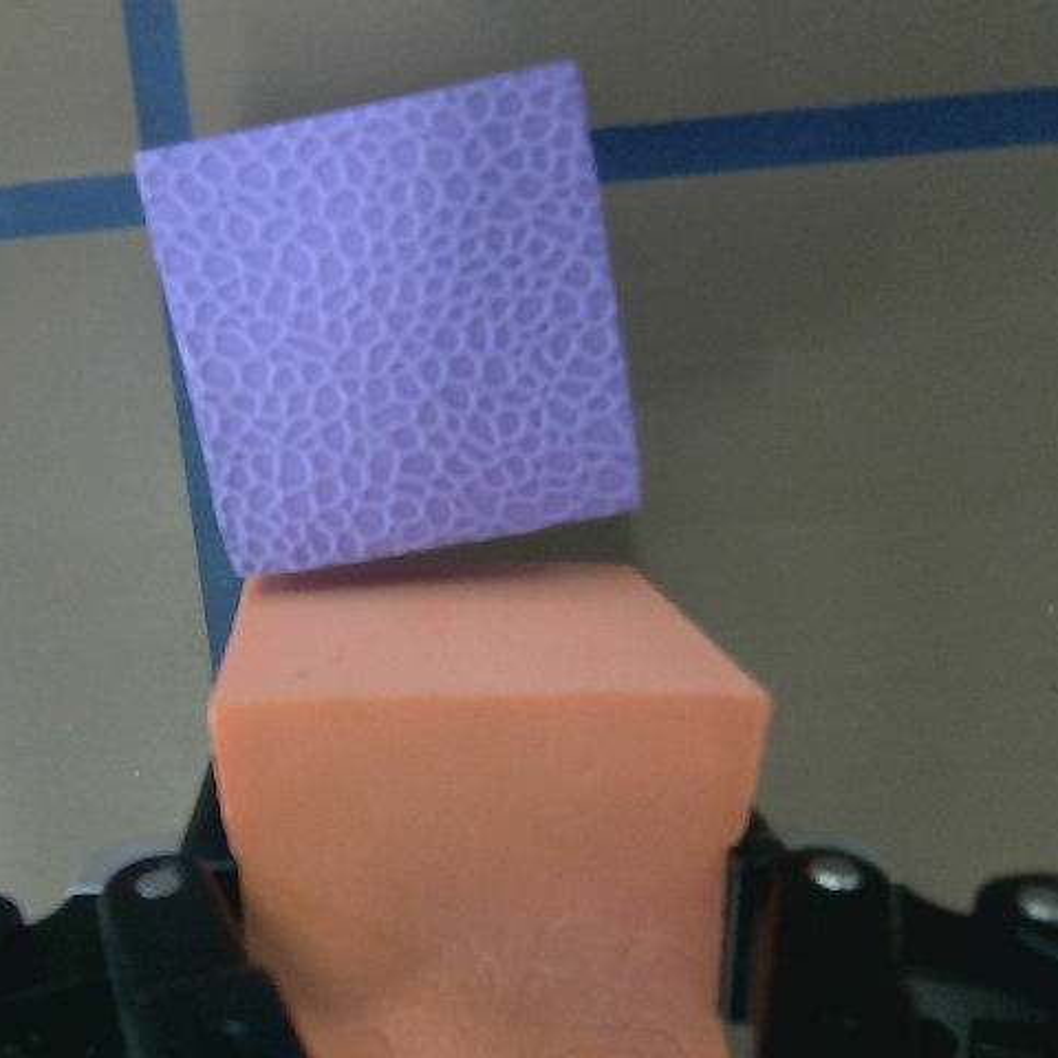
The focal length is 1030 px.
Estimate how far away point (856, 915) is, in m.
0.10
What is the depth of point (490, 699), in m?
0.12
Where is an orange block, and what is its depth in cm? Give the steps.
Pixel: (488, 770)
Opposite edges: (223, 811), (748, 811)
Apparent span = 748 - 223 = 525 px
Real span ≈ 6.0 cm
Distance from the camera = focal length × real span / apparent span = 1030 × 6.0 / 525 = 11.8 cm
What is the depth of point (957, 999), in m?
0.10
